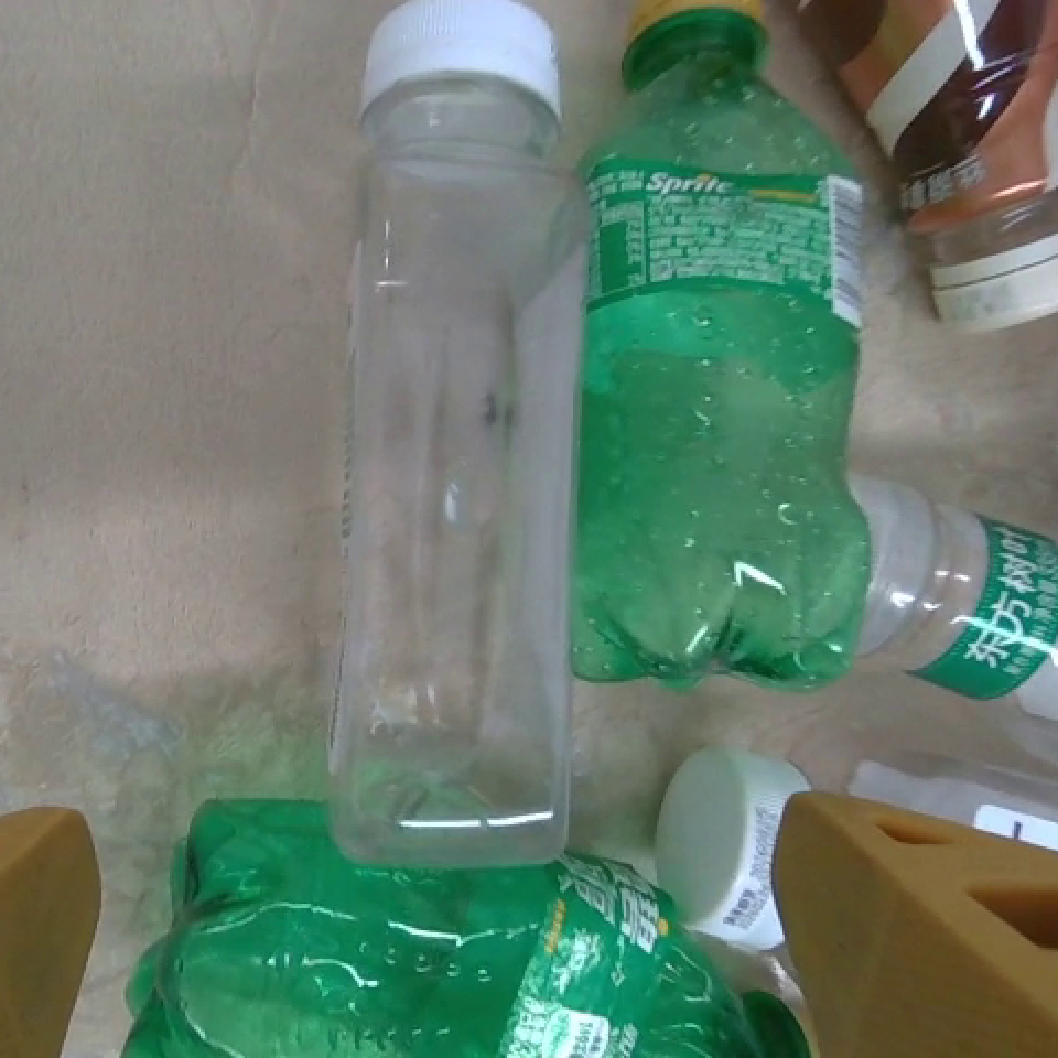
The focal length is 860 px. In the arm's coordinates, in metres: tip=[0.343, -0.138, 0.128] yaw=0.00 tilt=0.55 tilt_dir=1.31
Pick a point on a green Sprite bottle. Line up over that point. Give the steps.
Green Sprite bottle: pixel (717, 375)
Where the gripper would land: (380, 751)
Offset right in the image ~ 0.061 m
Offset up in the image ~ 0.066 m
Image right, in the arm's axes = (cos(yaw), sin(yaw)) = (cos(0.00), sin(0.00)) = (1.000, 0.000)
Image up, in the arm's axes = (-sin(yaw), cos(yaw)) = (0.000, 1.000)
Move = offset right * image right + offset up * image up = 0.061 * (1.000, 0.000) + 0.066 * (0.000, 1.000) = (0.061, 0.066) m
Goal = tip + move = (0.343, -0.138) + (0.061, 0.066) = (0.404, -0.072) m
Length of the move = sqrt(0.061**2 + 0.066**2) = 0.090 m
Lined up before moving (within 0.02 m)? 0.090 >= 0.02, so no
